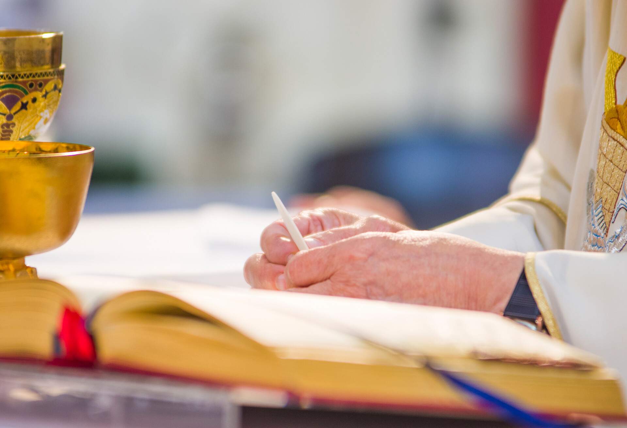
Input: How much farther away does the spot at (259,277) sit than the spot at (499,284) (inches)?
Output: Depth difference is 3.7 in.
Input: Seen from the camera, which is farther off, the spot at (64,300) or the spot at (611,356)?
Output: The spot at (611,356) sits farther back.
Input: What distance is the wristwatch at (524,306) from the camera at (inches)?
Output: Around 22.0 in.
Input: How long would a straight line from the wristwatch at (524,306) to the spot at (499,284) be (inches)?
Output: That's roughly 0.7 in.
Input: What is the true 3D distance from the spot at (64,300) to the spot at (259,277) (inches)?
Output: approx 8.7 in
